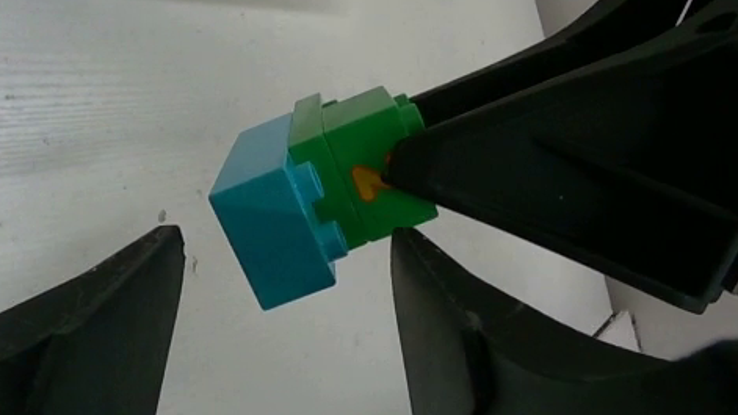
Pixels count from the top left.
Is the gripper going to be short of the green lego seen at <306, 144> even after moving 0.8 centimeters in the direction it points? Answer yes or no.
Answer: yes
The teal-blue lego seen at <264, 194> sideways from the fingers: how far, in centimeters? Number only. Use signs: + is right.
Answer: -0.6
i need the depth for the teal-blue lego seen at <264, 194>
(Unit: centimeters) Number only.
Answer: 13.9
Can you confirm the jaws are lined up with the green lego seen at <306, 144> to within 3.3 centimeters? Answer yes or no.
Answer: yes
